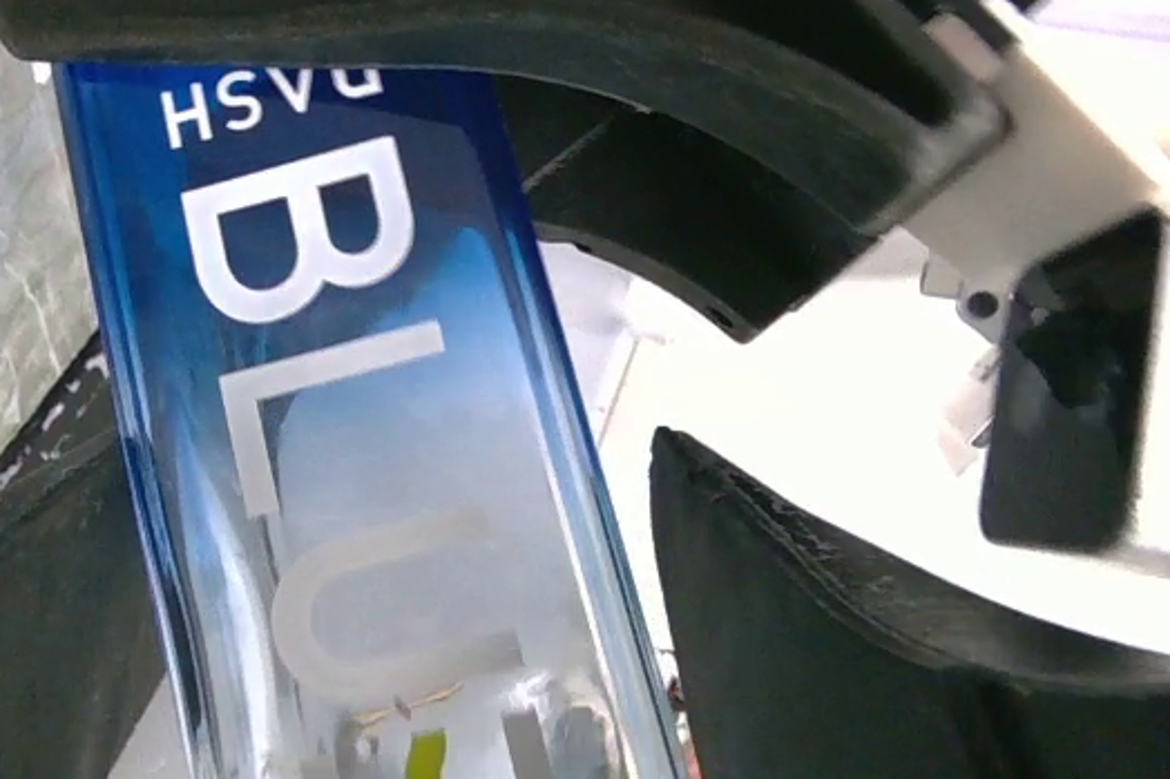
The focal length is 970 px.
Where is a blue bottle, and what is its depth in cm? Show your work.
Location: (405, 632)
Opposite edges: (139, 514), (583, 419)
Span in pixels = √((583 − 139)² + (514 − 419)²) = 454 px
Actual span ≈ 5.3 cm
Depth = focal length × actual span ÷ span in pixels = 970 × 5.3 ÷ 454 = 11.3 cm
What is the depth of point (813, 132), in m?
0.100
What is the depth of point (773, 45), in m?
0.097
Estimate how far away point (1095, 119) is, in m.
0.109
